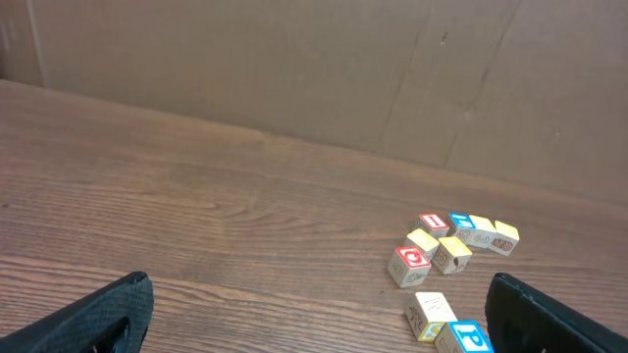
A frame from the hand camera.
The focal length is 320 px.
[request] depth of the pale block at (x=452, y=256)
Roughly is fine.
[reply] Close to 0.36 m.
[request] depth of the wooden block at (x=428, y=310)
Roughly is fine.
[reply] Close to 0.28 m.
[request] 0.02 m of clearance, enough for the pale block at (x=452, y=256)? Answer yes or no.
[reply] No.
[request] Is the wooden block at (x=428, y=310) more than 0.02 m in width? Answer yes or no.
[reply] Yes.
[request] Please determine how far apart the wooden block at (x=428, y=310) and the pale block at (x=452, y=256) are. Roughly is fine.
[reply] About 0.10 m.
